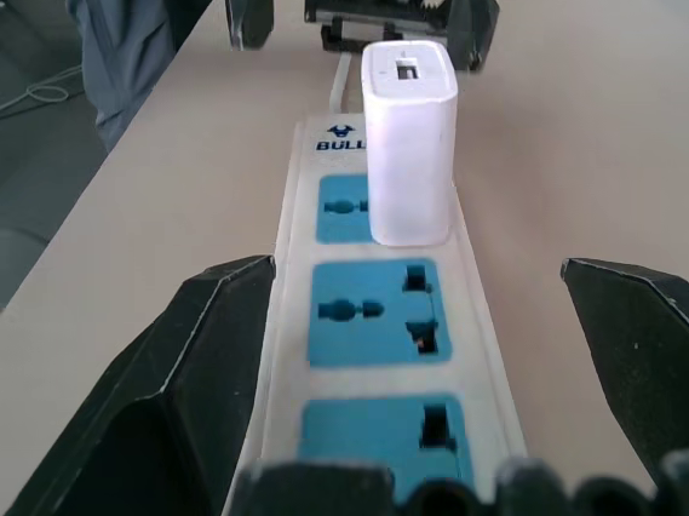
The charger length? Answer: It's 6.2 centimeters long.
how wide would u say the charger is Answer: It measures about 2.4 centimeters.
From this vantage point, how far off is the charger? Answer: That's 12.6 centimeters.
